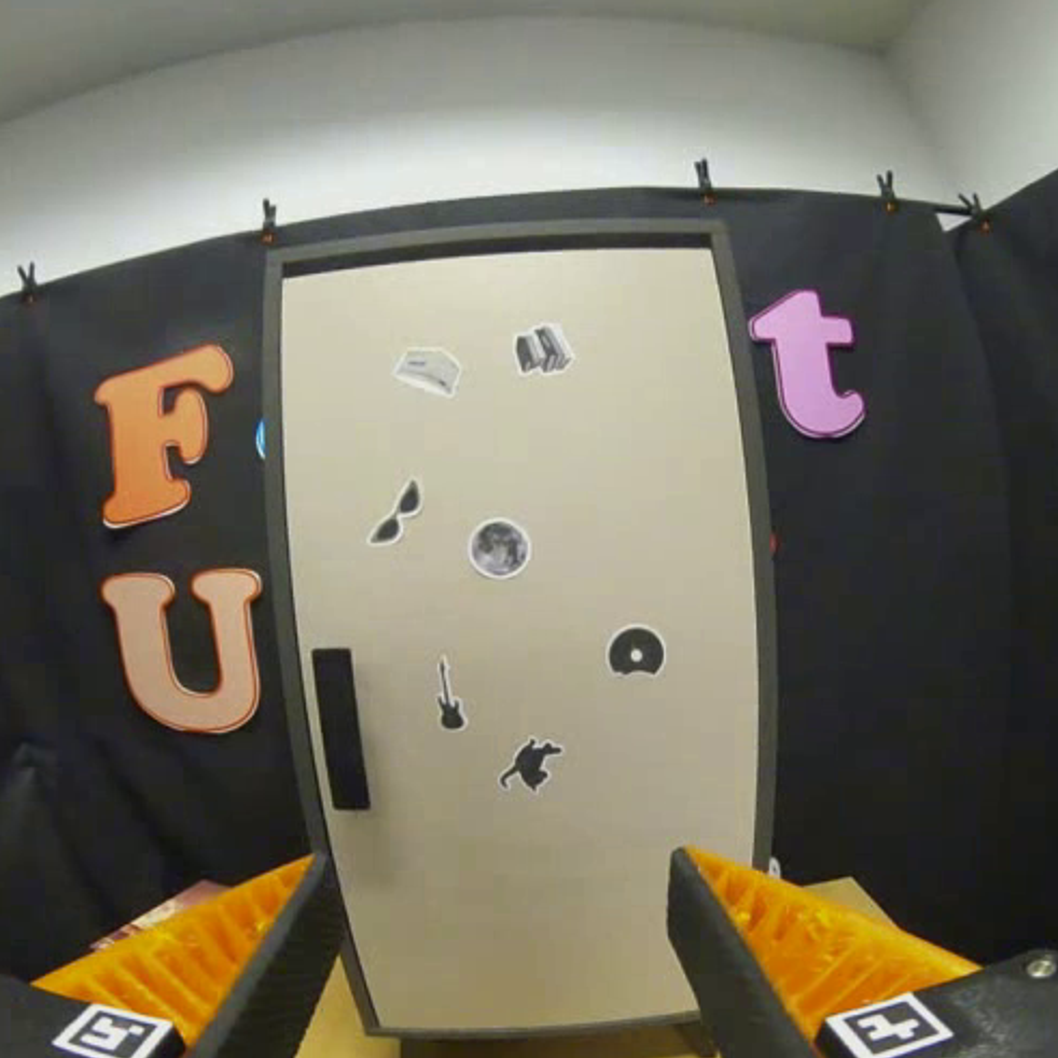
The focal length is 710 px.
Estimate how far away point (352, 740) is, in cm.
50.0
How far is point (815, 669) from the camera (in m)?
1.046
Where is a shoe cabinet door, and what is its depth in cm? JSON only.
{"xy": [529, 630], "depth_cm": 51.8}
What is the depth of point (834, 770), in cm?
103.9
